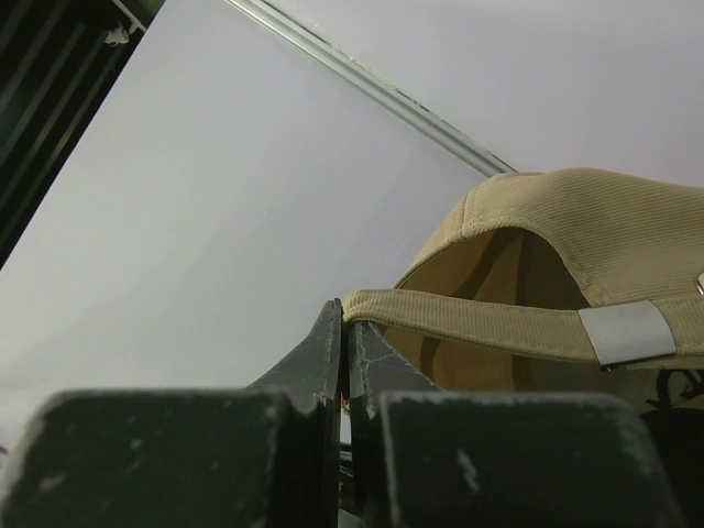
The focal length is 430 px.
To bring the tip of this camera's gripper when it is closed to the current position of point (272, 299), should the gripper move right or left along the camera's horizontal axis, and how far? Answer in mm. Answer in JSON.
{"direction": "left", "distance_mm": 148}

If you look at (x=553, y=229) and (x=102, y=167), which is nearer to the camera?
(x=553, y=229)

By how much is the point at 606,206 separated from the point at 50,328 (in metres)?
0.96

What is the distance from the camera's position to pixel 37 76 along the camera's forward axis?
1.99 metres

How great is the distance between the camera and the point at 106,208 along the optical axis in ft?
2.62

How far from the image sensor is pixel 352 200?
2.614 feet

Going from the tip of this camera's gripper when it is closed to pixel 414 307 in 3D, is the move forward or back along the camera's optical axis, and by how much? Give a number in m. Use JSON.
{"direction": "back", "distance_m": 0.024}

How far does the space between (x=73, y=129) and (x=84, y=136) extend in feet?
6.02

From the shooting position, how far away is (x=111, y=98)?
2.576 ft

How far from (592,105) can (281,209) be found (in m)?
0.53

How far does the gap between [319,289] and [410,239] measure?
0.20 metres

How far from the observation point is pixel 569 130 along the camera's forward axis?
66.6 centimetres

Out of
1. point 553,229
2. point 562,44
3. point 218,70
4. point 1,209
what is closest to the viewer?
point 553,229

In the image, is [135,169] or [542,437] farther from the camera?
[135,169]

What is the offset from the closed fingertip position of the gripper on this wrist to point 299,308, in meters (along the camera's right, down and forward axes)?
(-0.097, 0.065, 0.664)

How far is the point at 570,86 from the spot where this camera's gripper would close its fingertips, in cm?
65.1

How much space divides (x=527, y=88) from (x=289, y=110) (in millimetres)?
405

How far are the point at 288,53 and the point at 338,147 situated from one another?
0.19 m

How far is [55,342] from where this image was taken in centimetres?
82.1

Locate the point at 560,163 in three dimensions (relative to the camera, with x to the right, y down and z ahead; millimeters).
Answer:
(346, -169, 708)

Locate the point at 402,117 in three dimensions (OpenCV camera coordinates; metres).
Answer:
(0.091, -0.268, 0.776)

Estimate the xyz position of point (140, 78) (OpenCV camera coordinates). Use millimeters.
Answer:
(-389, -343, 781)

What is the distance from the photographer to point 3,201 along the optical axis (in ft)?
7.06

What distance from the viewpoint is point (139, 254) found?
0.81m

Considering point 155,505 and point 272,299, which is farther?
point 272,299

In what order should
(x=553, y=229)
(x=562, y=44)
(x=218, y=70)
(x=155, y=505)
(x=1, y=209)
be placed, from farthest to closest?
1. (x=1, y=209)
2. (x=218, y=70)
3. (x=562, y=44)
4. (x=553, y=229)
5. (x=155, y=505)

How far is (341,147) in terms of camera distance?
0.79 meters
